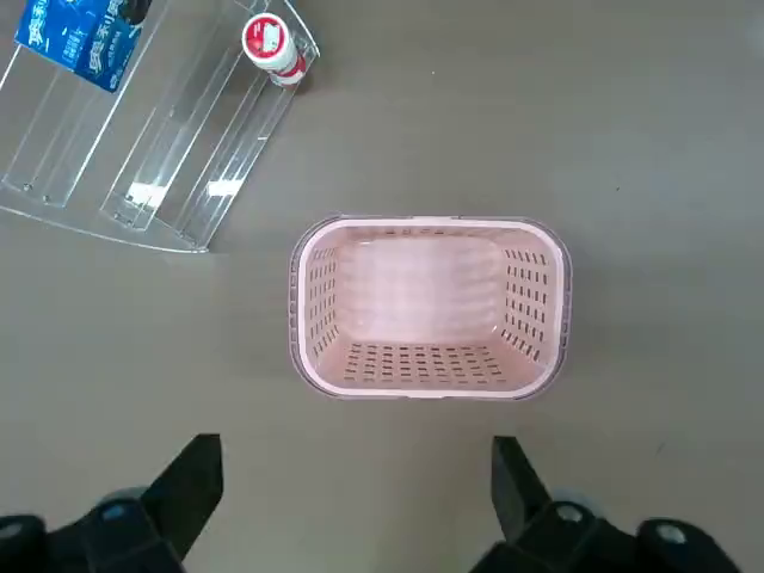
> What distance is the blue packet from the camera at? Answer in cm.
roughly 38.1 cm
> Which side would I find the blue packet on relative to my fingers, left or right?
left
> In camera terms, does the TCP go up or down to point at the blue packet?
up
